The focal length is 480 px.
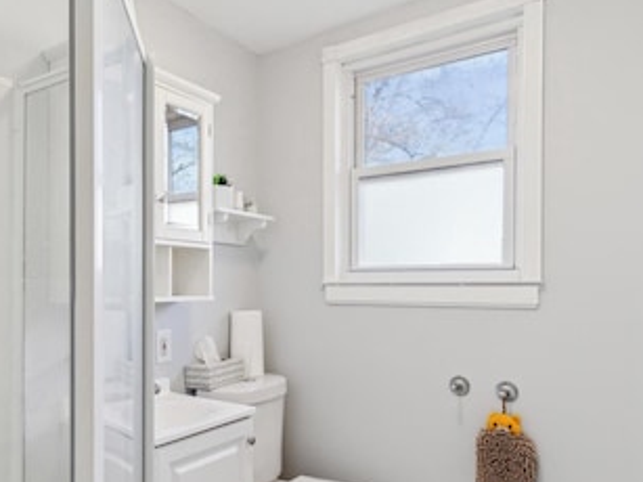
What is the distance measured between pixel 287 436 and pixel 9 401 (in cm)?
186

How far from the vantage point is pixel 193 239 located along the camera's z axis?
1.67 m

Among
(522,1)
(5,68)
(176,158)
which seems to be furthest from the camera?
(522,1)

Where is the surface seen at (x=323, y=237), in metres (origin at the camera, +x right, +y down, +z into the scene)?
(-0.02, -0.01, 2.20)

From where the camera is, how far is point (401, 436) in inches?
79.0

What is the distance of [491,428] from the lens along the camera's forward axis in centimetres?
186

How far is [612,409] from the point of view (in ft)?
5.85

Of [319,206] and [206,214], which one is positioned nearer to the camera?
[206,214]

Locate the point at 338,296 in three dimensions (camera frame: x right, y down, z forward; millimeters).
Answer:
(41, 250, 2160)

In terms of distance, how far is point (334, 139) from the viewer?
2.25m

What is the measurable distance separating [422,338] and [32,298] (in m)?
1.70

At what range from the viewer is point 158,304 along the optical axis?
169 centimetres

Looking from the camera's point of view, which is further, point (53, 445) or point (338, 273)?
point (338, 273)

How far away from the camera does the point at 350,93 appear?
2.31 m

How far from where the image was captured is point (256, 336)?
2105mm

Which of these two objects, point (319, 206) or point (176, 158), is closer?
point (176, 158)

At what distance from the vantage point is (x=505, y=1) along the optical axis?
2.02 metres

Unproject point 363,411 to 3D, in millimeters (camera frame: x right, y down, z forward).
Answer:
(148, 728, 2078)

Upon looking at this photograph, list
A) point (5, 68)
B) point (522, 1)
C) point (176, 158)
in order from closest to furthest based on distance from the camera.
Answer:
point (5, 68)
point (176, 158)
point (522, 1)

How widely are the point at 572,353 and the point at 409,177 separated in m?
0.88

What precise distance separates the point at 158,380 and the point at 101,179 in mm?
1257

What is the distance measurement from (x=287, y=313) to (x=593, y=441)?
1.17 metres

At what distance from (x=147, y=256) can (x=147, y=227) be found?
0.25 feet
